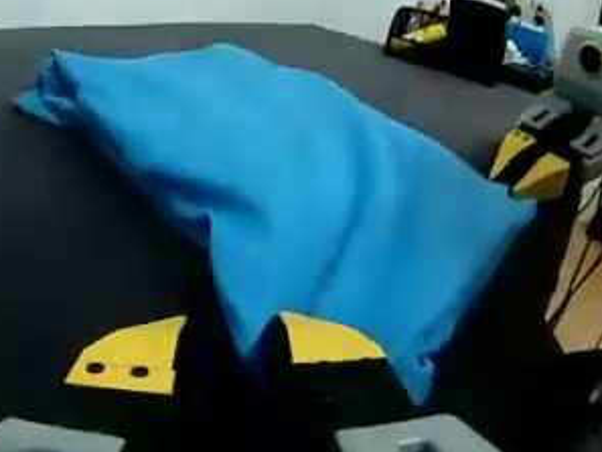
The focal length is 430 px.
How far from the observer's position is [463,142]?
36.2 cm

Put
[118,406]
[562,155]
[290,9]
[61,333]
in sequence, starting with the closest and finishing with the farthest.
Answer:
[118,406]
[61,333]
[562,155]
[290,9]

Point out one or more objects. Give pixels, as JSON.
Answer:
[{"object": "blue cloth", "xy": [294, 181]}]

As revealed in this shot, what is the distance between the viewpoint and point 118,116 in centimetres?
20.1

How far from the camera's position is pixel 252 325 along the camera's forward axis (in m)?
0.12

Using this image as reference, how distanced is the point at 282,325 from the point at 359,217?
0.08 m

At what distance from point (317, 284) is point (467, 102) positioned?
0.46 metres

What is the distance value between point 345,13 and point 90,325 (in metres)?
1.09

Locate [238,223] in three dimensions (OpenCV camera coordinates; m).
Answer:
(-0.022, -0.001, 0.154)

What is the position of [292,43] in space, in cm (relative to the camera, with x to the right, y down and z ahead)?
(-0.8, -29.3, 65.2)

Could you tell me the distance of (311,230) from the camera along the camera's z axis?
0.16 meters

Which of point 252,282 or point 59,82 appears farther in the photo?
point 59,82

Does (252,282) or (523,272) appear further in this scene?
(523,272)

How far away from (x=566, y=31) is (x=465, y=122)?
2.24 m

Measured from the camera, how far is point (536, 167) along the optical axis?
266 mm

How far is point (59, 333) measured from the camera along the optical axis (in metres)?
0.11

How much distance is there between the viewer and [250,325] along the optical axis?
0.405 feet

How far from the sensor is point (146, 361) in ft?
0.29
